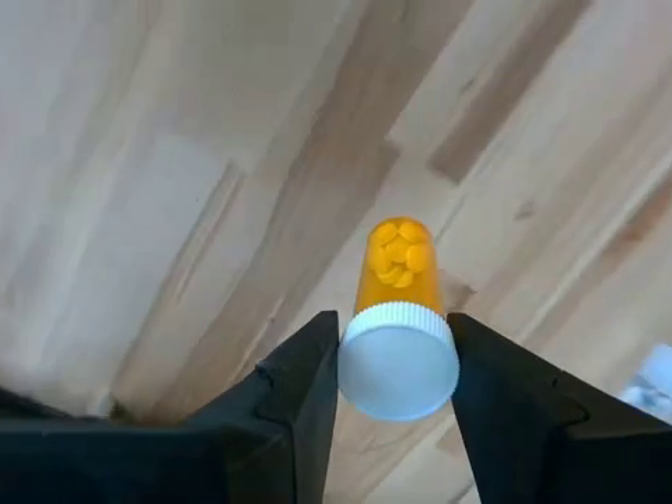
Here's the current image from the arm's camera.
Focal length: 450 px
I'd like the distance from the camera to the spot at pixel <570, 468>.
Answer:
Looks like 6 centimeters.
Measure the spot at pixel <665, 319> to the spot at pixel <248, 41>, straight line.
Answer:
26 centimeters
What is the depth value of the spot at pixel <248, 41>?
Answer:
Approximately 19 centimeters.
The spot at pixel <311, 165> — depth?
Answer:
About 21 centimeters.
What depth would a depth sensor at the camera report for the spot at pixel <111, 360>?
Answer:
It's 24 centimeters away.
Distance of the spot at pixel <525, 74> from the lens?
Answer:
20 centimeters or so.
